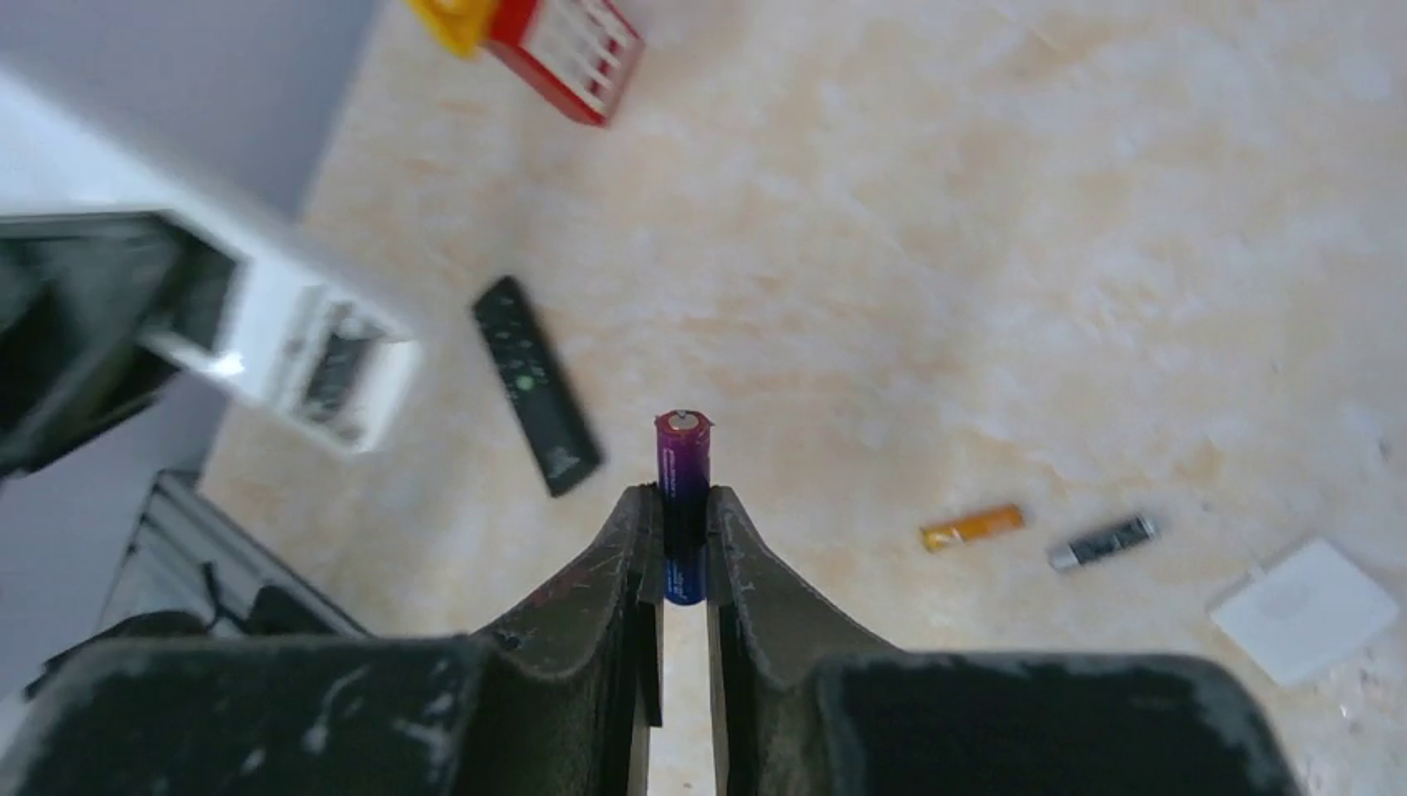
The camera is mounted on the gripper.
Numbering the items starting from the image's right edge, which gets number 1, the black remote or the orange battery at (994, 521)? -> The orange battery
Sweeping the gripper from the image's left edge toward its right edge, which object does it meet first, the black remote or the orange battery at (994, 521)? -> The black remote
